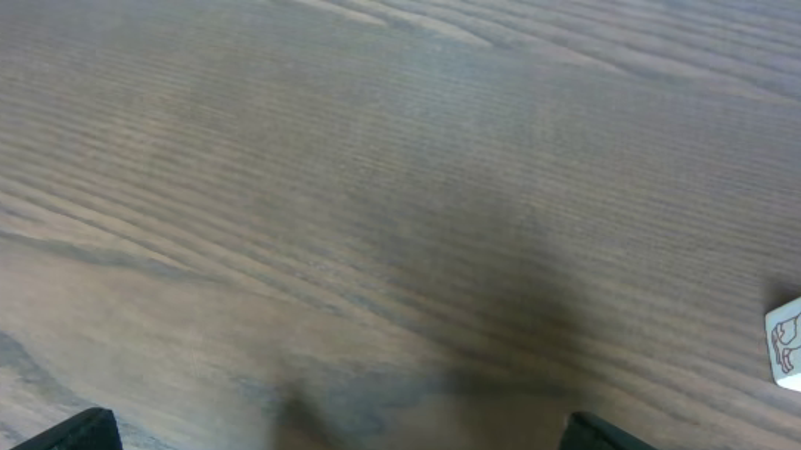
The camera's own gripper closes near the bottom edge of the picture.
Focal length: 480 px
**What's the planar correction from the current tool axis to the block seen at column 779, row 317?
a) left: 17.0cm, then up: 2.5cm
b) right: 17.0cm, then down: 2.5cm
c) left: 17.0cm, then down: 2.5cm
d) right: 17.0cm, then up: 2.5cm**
b) right: 17.0cm, then down: 2.5cm

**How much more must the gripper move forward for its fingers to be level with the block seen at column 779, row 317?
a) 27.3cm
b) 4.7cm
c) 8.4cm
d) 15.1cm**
c) 8.4cm

